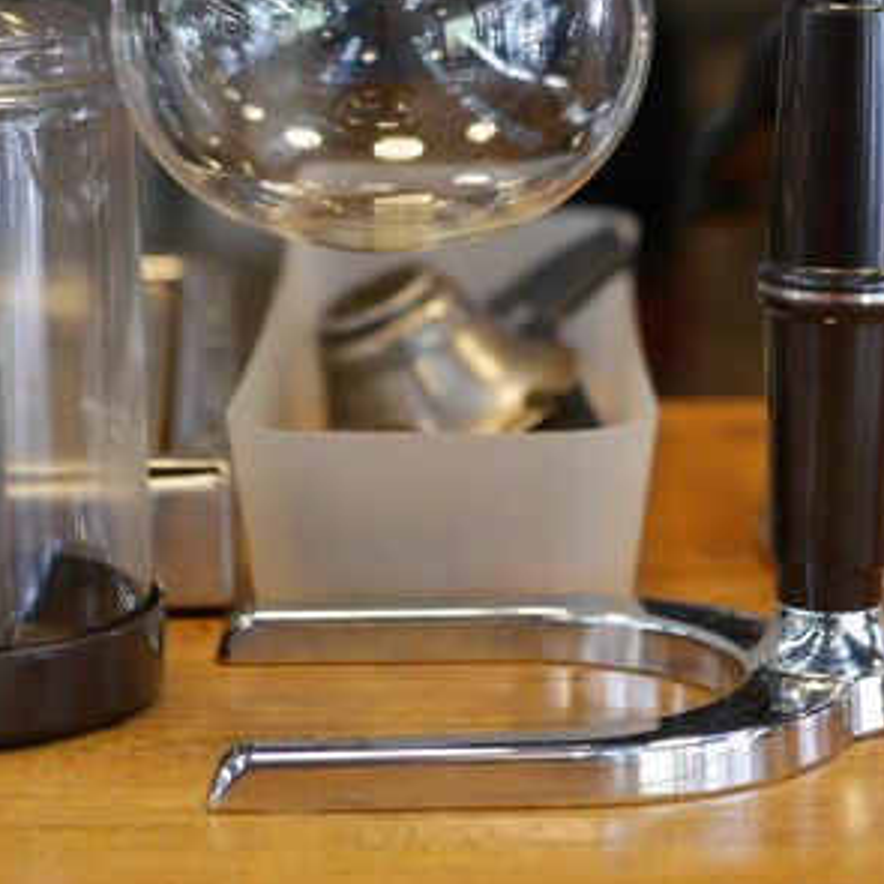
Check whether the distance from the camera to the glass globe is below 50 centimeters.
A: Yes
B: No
B: No
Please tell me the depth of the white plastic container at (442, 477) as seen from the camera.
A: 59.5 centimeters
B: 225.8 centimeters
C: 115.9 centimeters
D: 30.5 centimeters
C: 115.9 centimeters
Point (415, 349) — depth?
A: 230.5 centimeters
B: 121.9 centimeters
B: 121.9 centimeters
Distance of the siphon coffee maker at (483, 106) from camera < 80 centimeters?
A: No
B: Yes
A: No
